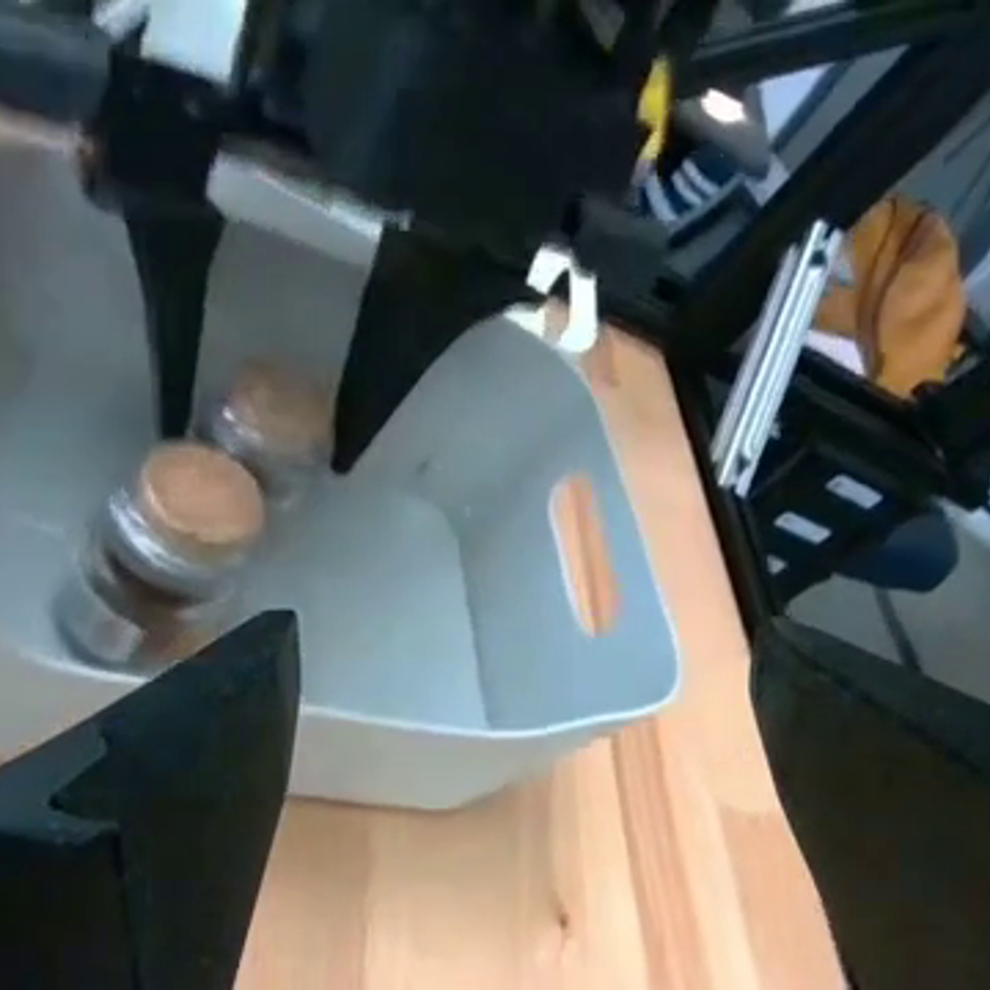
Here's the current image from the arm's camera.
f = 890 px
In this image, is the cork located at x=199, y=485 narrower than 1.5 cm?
No.
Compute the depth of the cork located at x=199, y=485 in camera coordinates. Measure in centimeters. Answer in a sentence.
The cork located at x=199, y=485 is at a depth of 20.1 cm.
